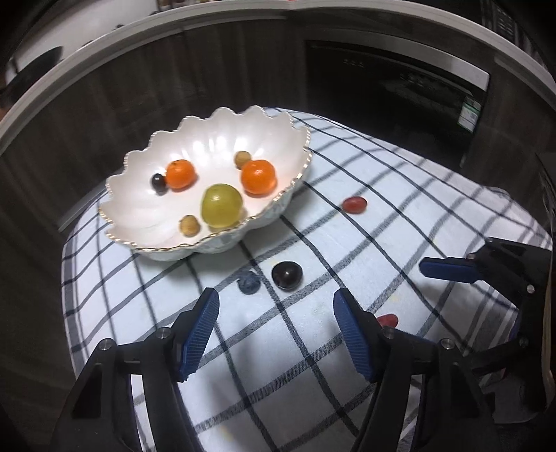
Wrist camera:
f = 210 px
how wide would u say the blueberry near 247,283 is That'd be about 2.1 cm.
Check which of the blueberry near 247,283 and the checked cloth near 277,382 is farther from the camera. I think the blueberry.
